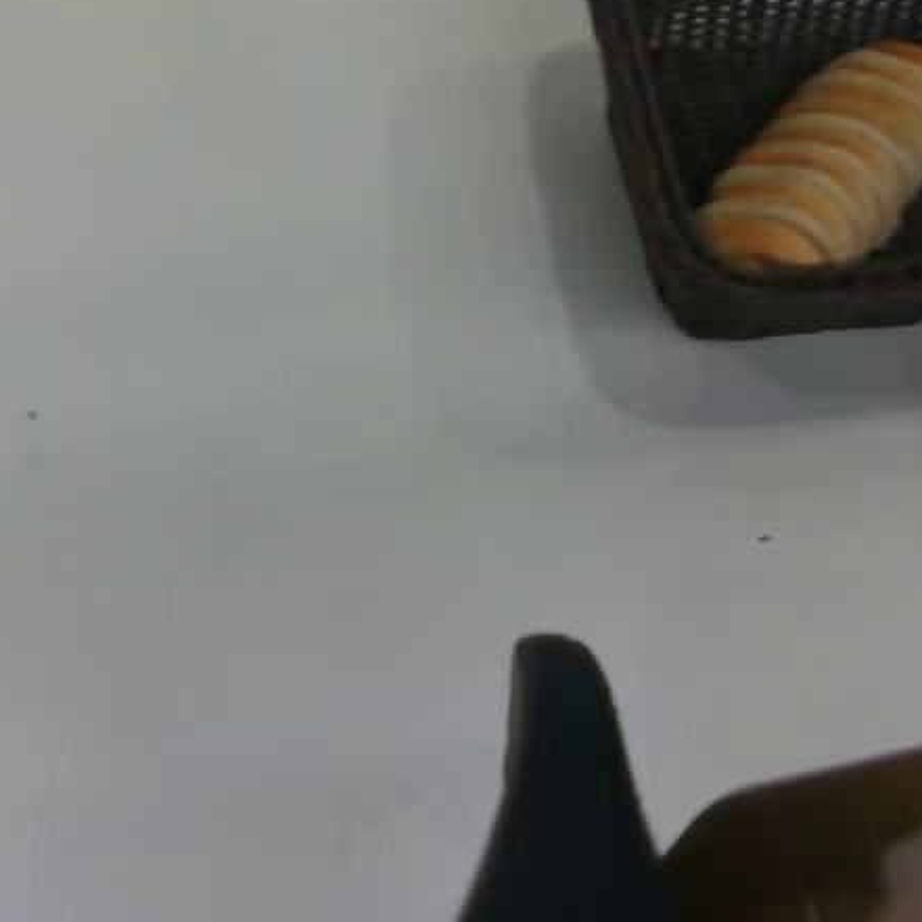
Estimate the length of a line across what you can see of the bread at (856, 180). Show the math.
Actual size ≈ 6.4 cm
Endpoints: (781, 112), (900, 220)
Size in pixels = √((900 − 781)² + (220 − 112)²) = 161 px
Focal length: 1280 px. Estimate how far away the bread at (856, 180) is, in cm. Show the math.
Distance = focal length × actual size ÷ size in pixels = 1280 × 6.4 ÷ 161 = 50.9 cm
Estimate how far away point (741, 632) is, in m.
0.49
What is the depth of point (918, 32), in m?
0.58
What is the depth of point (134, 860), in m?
0.46
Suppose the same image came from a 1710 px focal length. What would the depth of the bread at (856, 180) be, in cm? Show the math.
Distance = focal length × actual size ÷ size in pixels = 1710 × 6.4 ÷ 161 = 68.0 cm
